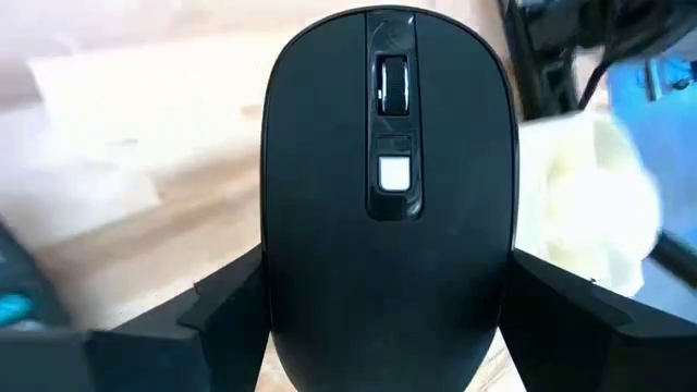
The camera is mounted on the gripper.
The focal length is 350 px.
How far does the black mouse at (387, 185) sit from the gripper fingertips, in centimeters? 3.4 cm
